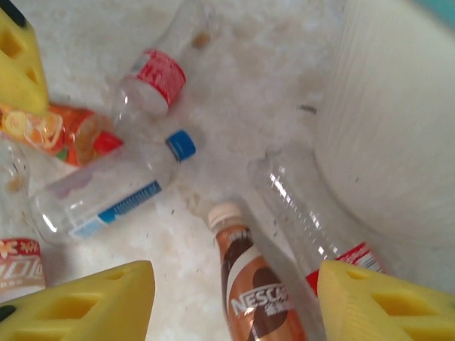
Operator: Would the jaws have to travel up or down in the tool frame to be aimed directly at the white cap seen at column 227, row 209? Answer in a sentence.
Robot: The gripper should go down.
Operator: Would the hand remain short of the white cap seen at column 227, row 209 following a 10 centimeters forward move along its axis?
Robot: yes
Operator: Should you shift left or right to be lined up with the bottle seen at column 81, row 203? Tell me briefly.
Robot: Easy: left.
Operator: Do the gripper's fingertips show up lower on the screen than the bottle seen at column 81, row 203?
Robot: Yes.
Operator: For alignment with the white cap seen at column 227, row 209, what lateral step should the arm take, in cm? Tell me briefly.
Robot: Maybe 0.7 centimeters to the left.
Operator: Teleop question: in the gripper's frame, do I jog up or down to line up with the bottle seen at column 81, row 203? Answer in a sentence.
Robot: The gripper should go down.
